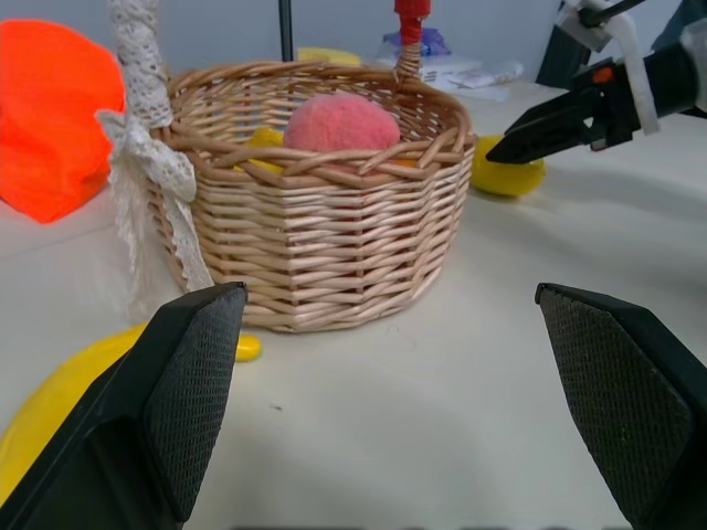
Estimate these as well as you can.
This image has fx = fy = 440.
* **sensor-to-point at x=574, y=92 distance:** 31.6cm
* **deeper of the point at x=340, y=290 and the point at x=370, y=419:** the point at x=340, y=290
* **distance from the point at x=655, y=409 to the point at x=574, y=92:** 31.8cm
* **distant one of the point at x=655, y=409, the point at x=484, y=77:** the point at x=484, y=77
* **the point at x=242, y=243 z distance from camera:** 21.2cm
* **the point at x=336, y=409 camera depth:** 19.7cm
* **the point at x=370, y=419 to the point at x=484, y=77 straight line:** 73.1cm
